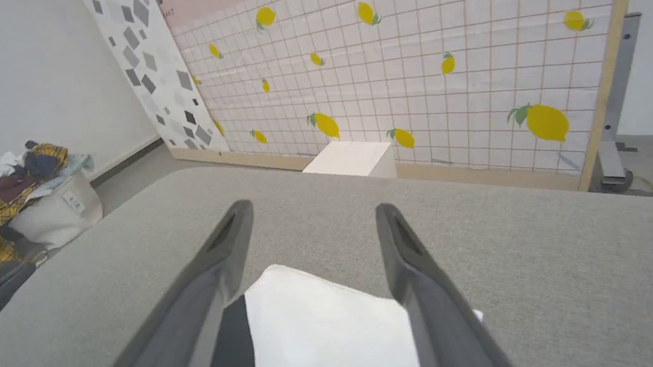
Q1. Is distance camera to the lemon-patterned panel near (435, 63) smaller than 14 in? True or false?
A1. False.

Q2. distance the white cloth near (322, 335) and the lemon-patterned panel near (435, 63)
A2. 26.6 in.

Q3. Does the gap between the lens and the white cloth near (322, 335) exceed 4 in? True or false?
A3. True.

Q4. As seen in the photo, which lies farther from the camera: the point at (566, 146) or the point at (217, 10)?
A4. The point at (217, 10).

Q5. What's the range from the camera to the point at (180, 263)?
A5. 14.5 in.

Q6. Which is further off, the point at (132, 304) or the point at (101, 202)?
A6. The point at (101, 202).

